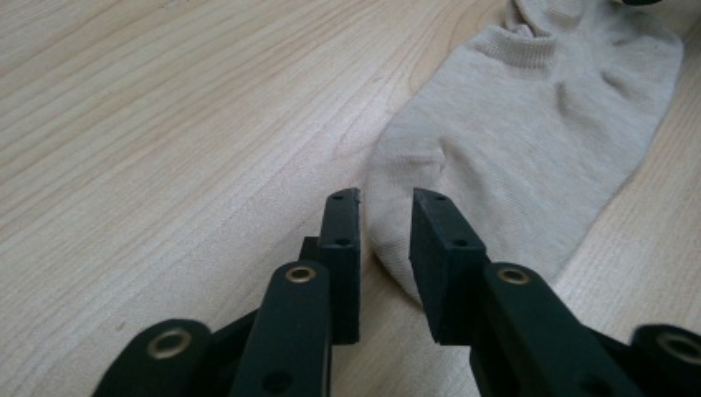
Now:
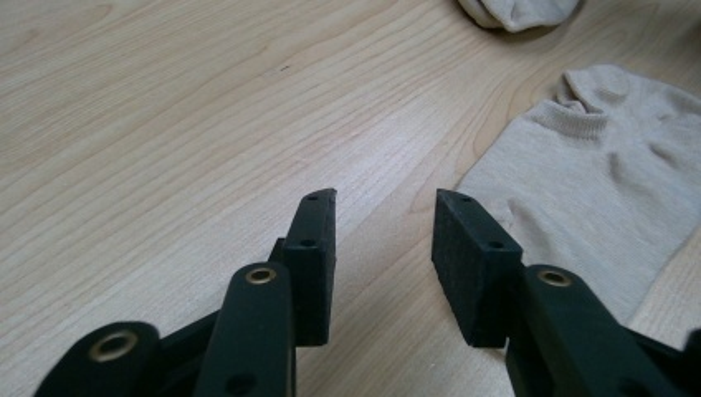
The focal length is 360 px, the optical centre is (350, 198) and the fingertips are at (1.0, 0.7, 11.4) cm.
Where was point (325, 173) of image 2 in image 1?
[238, 118]
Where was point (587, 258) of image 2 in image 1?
[525, 200]
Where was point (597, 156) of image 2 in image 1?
[544, 87]
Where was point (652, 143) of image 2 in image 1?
[604, 70]
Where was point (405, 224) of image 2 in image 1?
[328, 171]
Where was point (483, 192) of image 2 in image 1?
[413, 131]
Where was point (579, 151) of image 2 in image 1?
[524, 82]
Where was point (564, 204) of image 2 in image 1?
[505, 141]
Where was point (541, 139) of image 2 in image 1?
[484, 70]
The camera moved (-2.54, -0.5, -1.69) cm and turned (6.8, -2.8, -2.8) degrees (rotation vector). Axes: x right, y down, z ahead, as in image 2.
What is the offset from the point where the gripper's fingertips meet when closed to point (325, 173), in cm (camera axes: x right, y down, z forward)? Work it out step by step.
In image 1: (238, 118)
Lens distortion: small
Corrected for the turn = (238, 118) rotated by (-6.8, 2.8, 2.8) degrees = (262, 158)
Shift in x = 262 − 325 = -63 px
Pixels from centre = 262 − 350 = -88 px
Depth = (focal length × move right − pixels from centre × move ahead) ÷ shift = (360 × (-2.54) − (-88) × (-1.69)) ÷ (-63) = (-914.4 − 148.72) ÷ (-63) = -1063.12 ÷ (-63) = 16.9 cm
Right of the camera = (x − centre x) × depth ÷ focal length = (325 − 350) × 16.9 ÷ 360 = -1.2 cm
Down from the camera = (y − centre y) × depth ÷ focal length = (173 − 198) × 16.9 ÷ 360 = -1.2 cm
From the fingertips = (right, down, depth) − fingertips = (-1.2, -1.2, 16.9) − (1.0, 0.7, 11.4) = (-2.2, -1.9, 5.5) cm
Between the fingers? no
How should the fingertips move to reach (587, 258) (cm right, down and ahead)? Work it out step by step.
In image 1: (525, 200)
Lens distortion: small
Corrected for the turn = (525, 200) rotated by (-6.8, 2.8, 2.8) degrees = (548, 253)
Shift in x = 548 − 587 = -39 px
Pixels from centre = 548 − 350 = 198 px
Depth = (focal length × move right − pixels from centre × move ahead) ÷ shift = (360 × (-2.54) − 198 × (-1.69)) ÷ (-39) = (-914.4 − (-334.62)) ÷ (-39) = -579.78 ÷ (-39) = 14.9 cm
Right of the camera = (x − centre x) × depth ÷ focal length = (587 − 350) × 14.9 ÷ 360 = 9.8 cm
Down from the camera = (y − centre y) × depth ÷ focal length = (258 − 198) × 14.9 ÷ 360 = 2.5 cm
From the fingertips = (right, down, depth) − fingertips = (9.8, 2.5, 14.9) − (1.0, 0.7, 11.4) = (8.8, 1.8, 3.5) cm
Between the fingers? no
